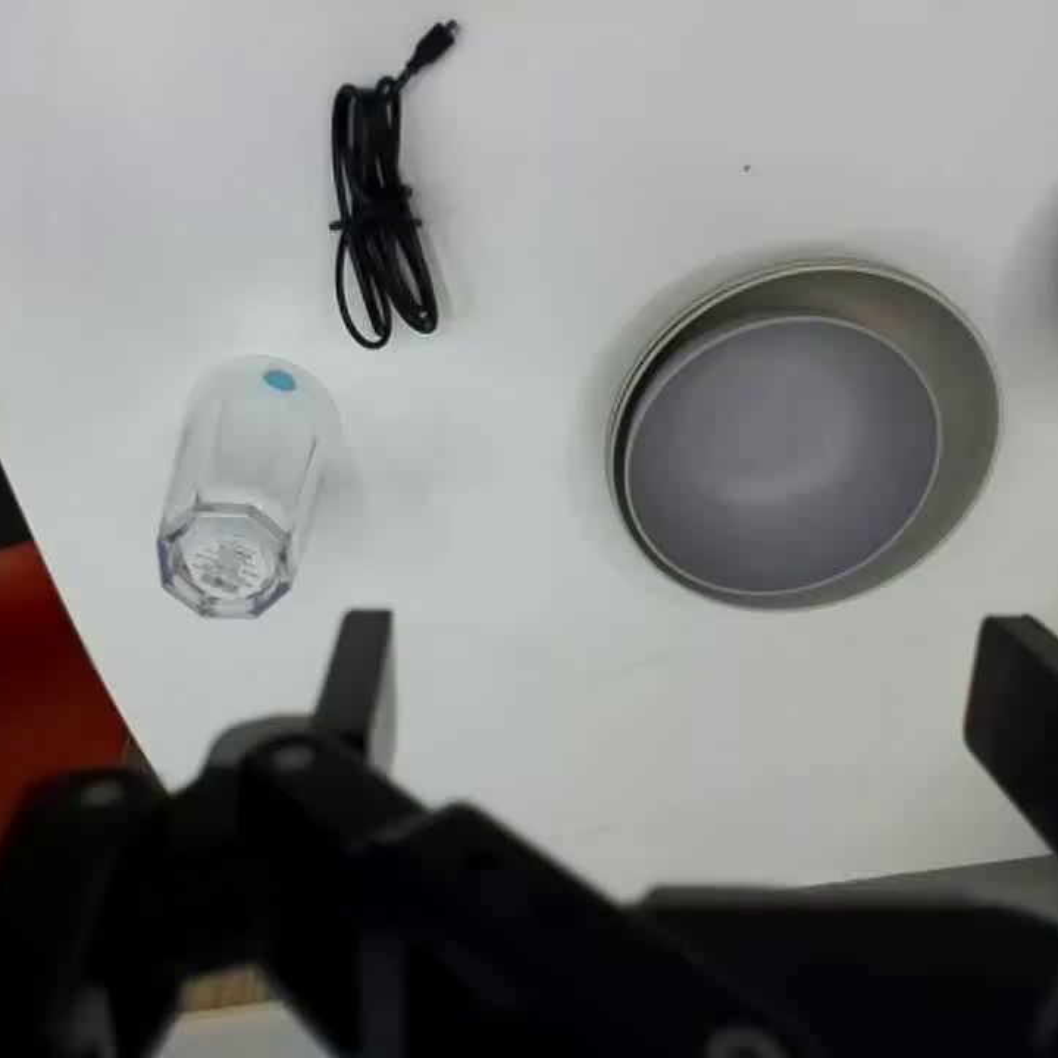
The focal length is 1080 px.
Width-wise, the inner grey bowl located at 804,420 comes in at 8.3 inches.
The inner grey bowl located at 804,420 lies at roughly 25.7 inches from the camera.
